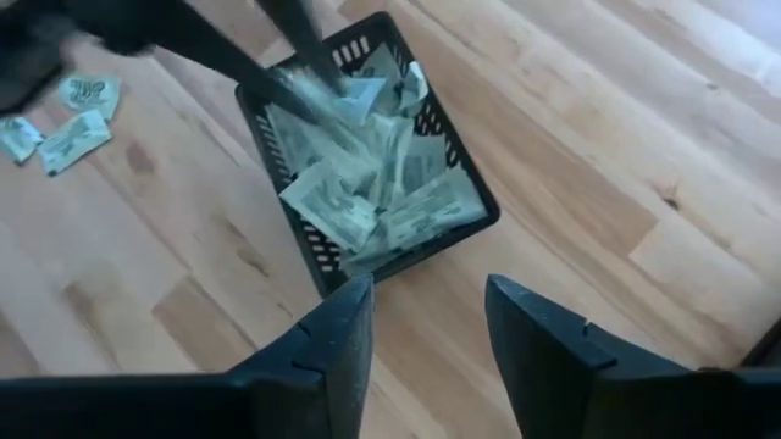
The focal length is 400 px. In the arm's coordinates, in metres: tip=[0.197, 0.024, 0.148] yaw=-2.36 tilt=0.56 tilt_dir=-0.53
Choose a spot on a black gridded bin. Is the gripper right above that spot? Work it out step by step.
Black gridded bin: at (320, 254)
Going straight down, the gripper lands at: (453, 291)
Offset right in the image ≈ -0.078 m
Offset up in the image ≈ 0.022 m
Image right, in the arm's axes = (cos(yaw), sin(yaw)) = (cos(-2.36), sin(-2.36)) = (-0.710, -0.704)
Image up, in the arm's axes = (-sin(yaw), cos(yaw)) = (0.704, -0.710)
Move = offset right · image right + offset up · image up = -0.078 · (-0.710, -0.704) + 0.022 · (0.704, -0.710) = (0.071, 0.039) m
Target = tip + move = (0.197, 0.024) + (0.071, 0.039) = (0.268, 0.063) m
Distance to move = √(0.071² + 0.039²) = 0.081 m
Lined up (within 0.02 m)? 0.081 ≥ 0.02, so no
